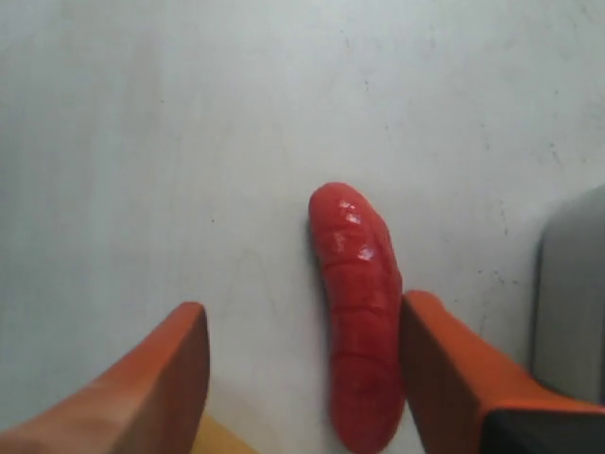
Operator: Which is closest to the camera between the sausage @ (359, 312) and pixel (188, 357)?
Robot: Between the sausage @ (359, 312) and pixel (188, 357), the one more in the foreground is pixel (188, 357).
